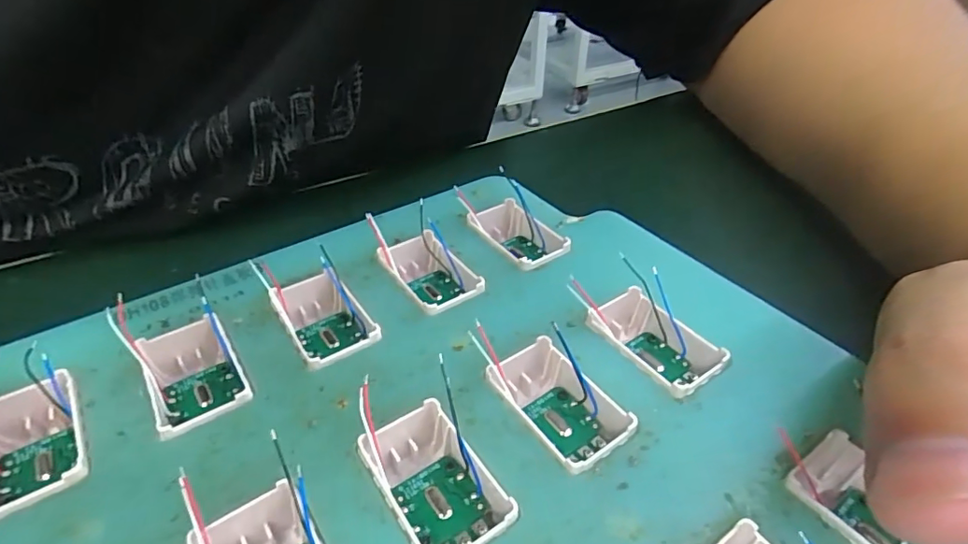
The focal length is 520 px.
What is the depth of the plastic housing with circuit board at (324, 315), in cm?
14.3
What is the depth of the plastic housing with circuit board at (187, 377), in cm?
12.5
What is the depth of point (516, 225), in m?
0.16
